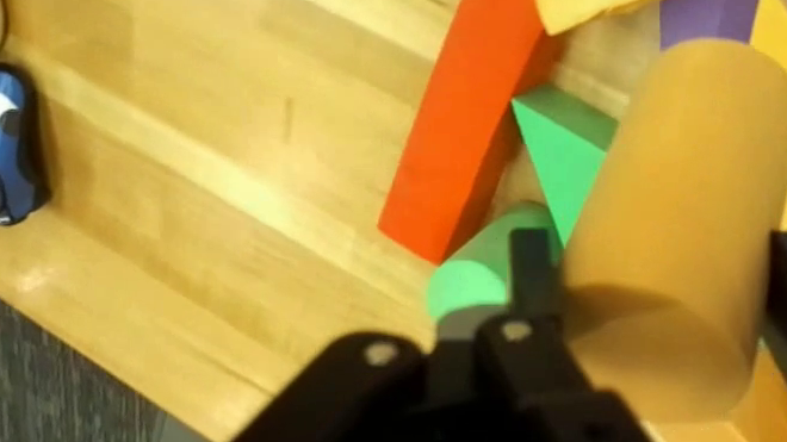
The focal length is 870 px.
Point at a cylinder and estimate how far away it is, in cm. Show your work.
Pixel: (668, 253)
Edges: (583, 209), (768, 246)
Size in pixels = √((768 − 583)² + (246 − 209)²) = 189 px
Physical size ≈ 3.4 cm
Depth = focal length × physical size / size in pixels = 870 × 3.4 / 189 = 15.7 cm
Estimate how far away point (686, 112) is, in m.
0.173
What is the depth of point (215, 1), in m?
0.453
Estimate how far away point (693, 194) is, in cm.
15.6
